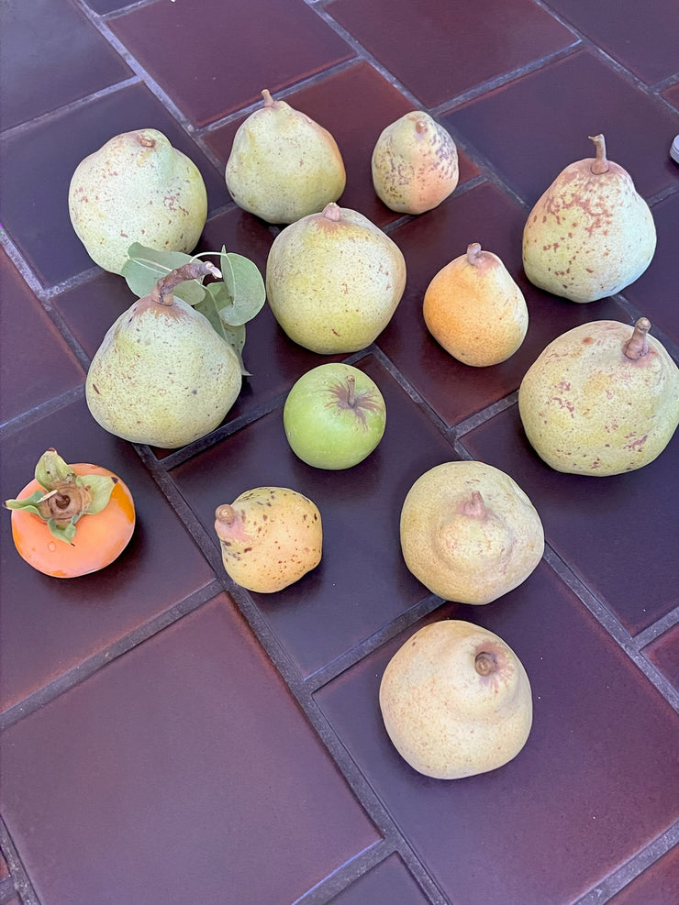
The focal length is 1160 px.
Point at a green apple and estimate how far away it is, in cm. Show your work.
Position in the image: (334, 416)
Edge pixels: (314, 467), (353, 368)
Apparent size = √((353 − 314)² + (467 − 368)²) = 106 px
Physical size ≈ 6.1 cm
Distance from the camera = focal length × physical size / apparent size = 1160 × 6.1 / 106 = 66.8 cm
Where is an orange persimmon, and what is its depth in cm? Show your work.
Position in the image: (72, 517)
Edge pixels: (12, 534), (132, 501)
Apparent size = √((132 − 12)² + (534 − 501)²) = 124 px
Physical size ≈ 6.9 cm
Distance from the camera = focal length × physical size / apparent size = 1160 × 6.9 / 124 = 64.5 cm
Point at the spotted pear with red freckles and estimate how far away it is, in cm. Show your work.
Position in the image: (589, 232)
Edge pixels: (563, 296), (602, 135)
Apparent size = √((602 − 563)² + (296 − 135)²) = 166 px
Physical size ≈ 10.2 cm
Distance from the camera = focal length × physical size / apparent size = 1160 × 10.2 / 166 = 71.3 cm
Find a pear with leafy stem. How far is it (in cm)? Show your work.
Position in the image: (162, 369)
Edge pixels: (140, 441), (199, 261)
Apparent size = √((199 − 140)² + (441 − 261)²) = 189 px
Physical size ≈ 10.6 cm
Distance from the camera = focal length × physical size / apparent size = 1160 × 10.6 / 189 = 65.1 cm
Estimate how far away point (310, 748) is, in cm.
63.2
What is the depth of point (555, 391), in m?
0.663
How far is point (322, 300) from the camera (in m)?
0.685
